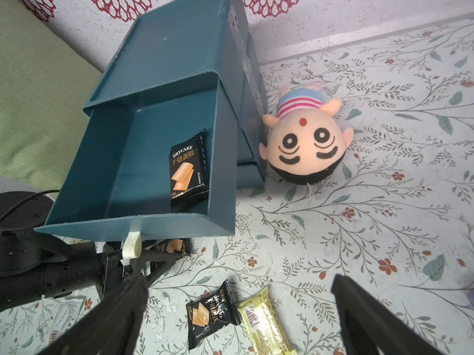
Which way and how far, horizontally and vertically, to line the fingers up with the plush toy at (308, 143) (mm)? It needs 94 mm right and 0 mm up.
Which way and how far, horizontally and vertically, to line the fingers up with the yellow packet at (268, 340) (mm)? It needs 37 mm right and 205 mm down.
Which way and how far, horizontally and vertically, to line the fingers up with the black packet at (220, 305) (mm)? It needs 28 mm left and 198 mm down.
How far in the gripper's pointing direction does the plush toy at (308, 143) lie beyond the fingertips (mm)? Roughly 207 mm ahead of the tips.
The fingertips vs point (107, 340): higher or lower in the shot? In the shot, the fingertips appear higher than point (107, 340).
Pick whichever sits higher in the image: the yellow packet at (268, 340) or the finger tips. The finger tips are higher in the image.
